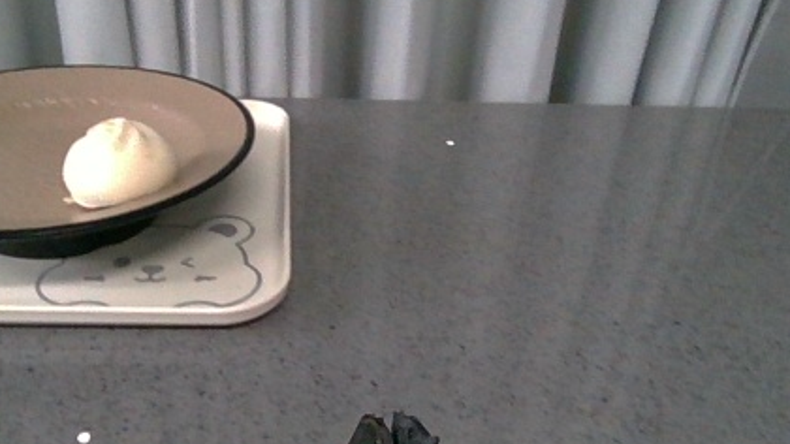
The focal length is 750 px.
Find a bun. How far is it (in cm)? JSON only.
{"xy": [121, 160], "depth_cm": 37.7}
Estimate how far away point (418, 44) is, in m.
0.62
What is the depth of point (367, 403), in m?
0.32
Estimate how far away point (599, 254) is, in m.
0.43
